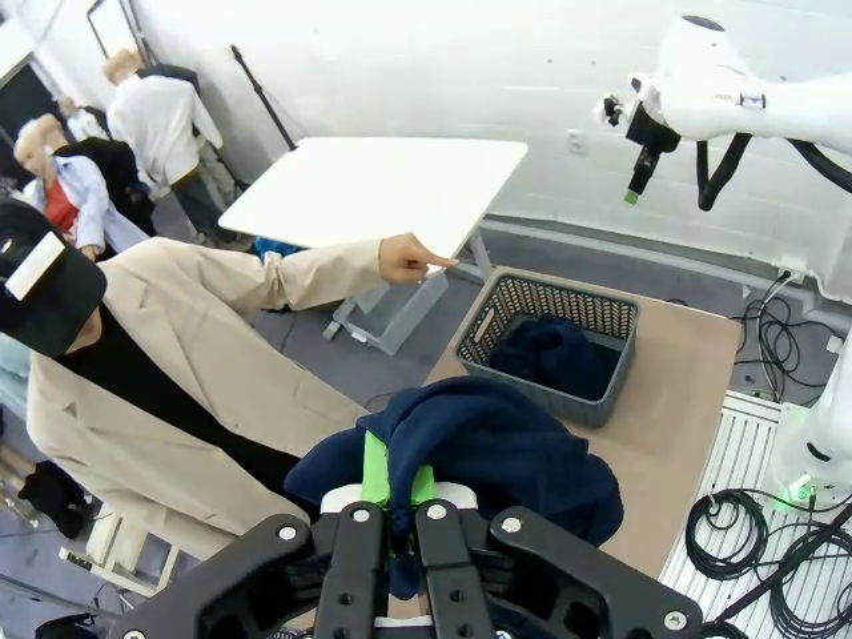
Question: I'd like to know the width of the navy fabric at (546, 352).
Answer: 5.1 inches

Question: Roughly how long would you say the navy fabric at (546, 352) is?
Answer: 8.0 inches

Question: When you look at this picture and think about how far things are from the camera, which would you say is nearer, the grey slatted basket or the navy fabric at (546, 352)?
Answer: The navy fabric

